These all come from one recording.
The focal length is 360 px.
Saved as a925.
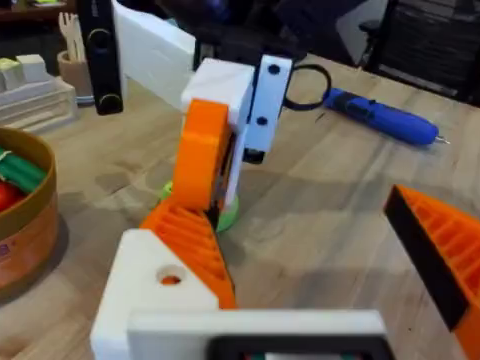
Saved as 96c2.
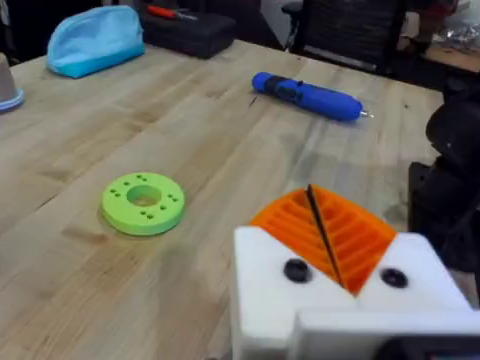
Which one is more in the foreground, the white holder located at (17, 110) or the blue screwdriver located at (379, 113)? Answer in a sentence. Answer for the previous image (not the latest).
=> The white holder located at (17, 110) and the blue screwdriver located at (379, 113) differ in depth, and the closer of them is the white holder.
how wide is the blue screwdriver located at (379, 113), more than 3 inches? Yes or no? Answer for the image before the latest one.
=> no
